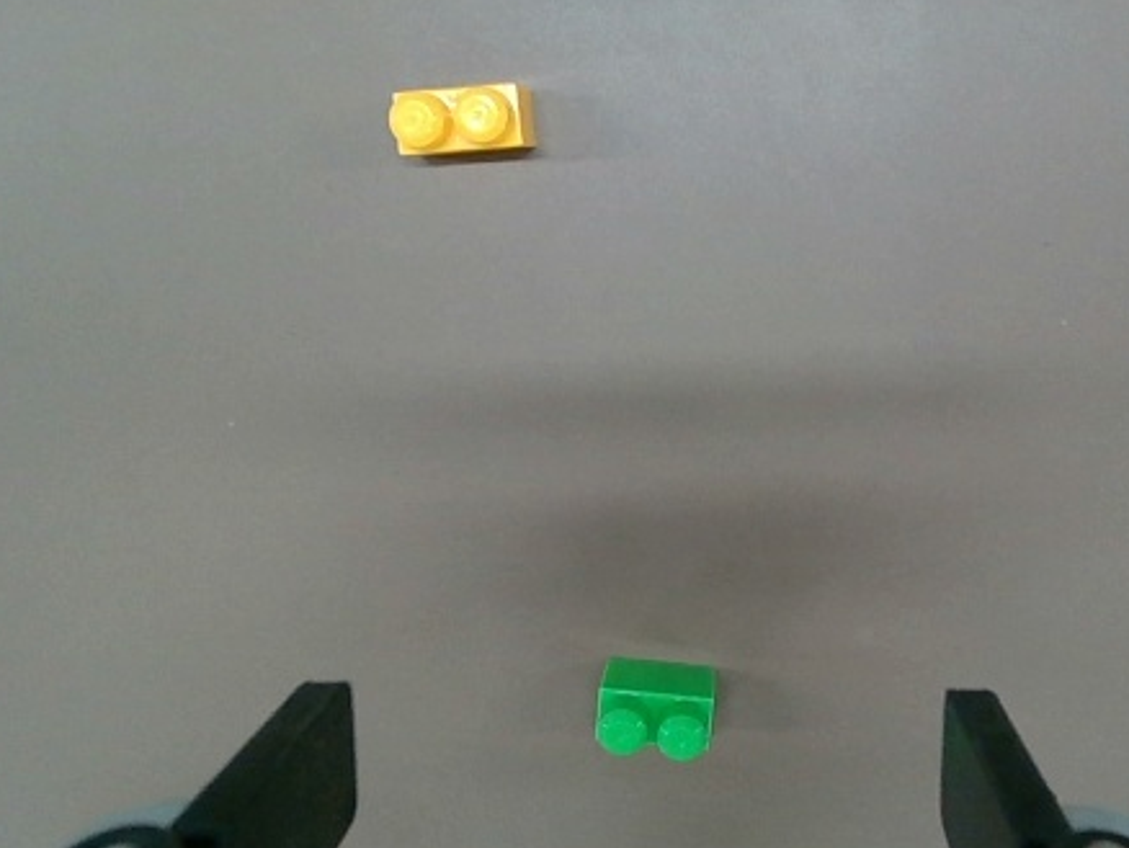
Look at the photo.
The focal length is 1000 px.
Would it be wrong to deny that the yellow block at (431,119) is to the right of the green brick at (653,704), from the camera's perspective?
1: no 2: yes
1: no
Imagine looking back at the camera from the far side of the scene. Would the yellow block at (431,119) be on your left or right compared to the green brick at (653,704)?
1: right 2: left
1: right
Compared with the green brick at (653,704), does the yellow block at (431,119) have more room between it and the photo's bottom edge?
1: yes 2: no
1: yes
